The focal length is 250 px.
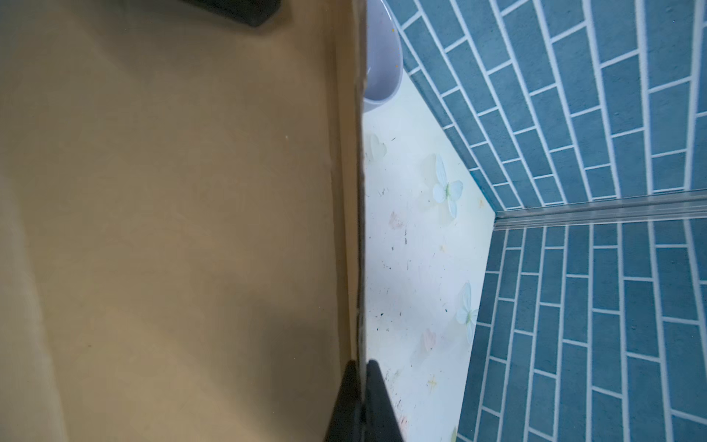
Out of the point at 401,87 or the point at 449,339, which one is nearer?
the point at 401,87

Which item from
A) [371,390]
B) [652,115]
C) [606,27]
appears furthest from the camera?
[652,115]

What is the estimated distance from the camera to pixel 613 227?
0.52 meters

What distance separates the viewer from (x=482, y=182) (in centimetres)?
59.5

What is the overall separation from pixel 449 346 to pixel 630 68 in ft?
1.52

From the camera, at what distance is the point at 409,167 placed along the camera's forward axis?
415 millimetres

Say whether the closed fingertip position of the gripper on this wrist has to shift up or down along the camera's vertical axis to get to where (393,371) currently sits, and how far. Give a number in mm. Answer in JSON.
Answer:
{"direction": "down", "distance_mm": 142}

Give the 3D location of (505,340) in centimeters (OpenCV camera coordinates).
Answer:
(33.7, 23.6, 56.4)

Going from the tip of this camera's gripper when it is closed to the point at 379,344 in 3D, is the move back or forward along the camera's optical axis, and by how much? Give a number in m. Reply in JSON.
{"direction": "forward", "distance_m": 0.250}

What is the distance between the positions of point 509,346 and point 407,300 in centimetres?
33.6

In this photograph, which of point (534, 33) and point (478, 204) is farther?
point (478, 204)

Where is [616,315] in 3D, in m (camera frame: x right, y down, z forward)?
(0.486, 0.151, 0.465)

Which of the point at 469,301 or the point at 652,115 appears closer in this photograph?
the point at 652,115

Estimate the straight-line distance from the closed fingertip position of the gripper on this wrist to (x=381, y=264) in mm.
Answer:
265

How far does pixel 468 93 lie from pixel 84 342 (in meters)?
0.53

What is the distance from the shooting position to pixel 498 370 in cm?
54.5

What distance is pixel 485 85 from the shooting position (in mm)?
417

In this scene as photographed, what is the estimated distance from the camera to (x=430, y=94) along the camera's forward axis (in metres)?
0.47

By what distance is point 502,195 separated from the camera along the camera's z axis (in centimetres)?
60.1

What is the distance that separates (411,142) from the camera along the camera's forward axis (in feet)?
1.38

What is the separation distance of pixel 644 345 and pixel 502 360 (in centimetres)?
22.7

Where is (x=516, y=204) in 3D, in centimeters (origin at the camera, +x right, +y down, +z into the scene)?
(38.9, -5.5, 60.8)

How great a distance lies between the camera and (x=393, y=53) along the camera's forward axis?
0.29 metres

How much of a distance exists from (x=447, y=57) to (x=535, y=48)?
12.0 cm

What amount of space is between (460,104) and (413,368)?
0.44 m

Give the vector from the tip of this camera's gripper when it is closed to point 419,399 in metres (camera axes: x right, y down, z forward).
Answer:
(0.100, 0.203, 0.303)

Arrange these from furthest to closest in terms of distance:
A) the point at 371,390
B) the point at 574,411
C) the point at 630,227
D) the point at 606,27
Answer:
the point at 630,227 → the point at 574,411 → the point at 606,27 → the point at 371,390
